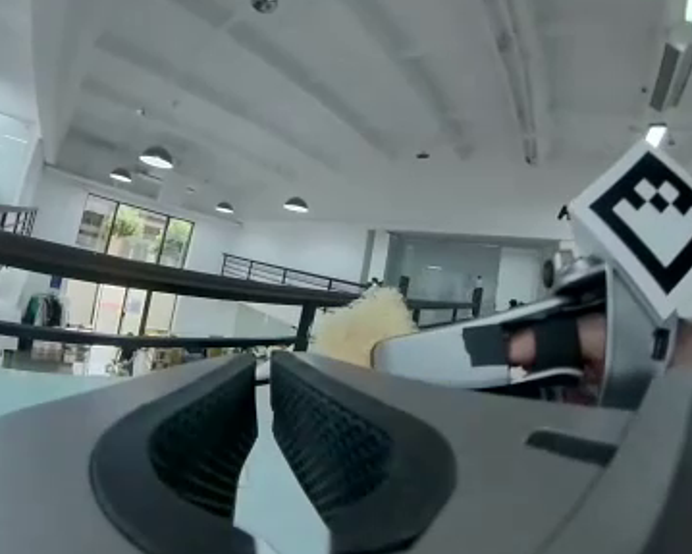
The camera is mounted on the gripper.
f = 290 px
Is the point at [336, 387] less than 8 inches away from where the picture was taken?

yep

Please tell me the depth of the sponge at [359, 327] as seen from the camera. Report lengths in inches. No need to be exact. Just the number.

8

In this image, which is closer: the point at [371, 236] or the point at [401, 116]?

point at [401, 116]

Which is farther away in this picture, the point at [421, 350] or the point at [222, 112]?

point at [222, 112]

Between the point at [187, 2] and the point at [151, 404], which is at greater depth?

point at [187, 2]

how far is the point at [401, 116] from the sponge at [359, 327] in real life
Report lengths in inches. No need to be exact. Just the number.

188

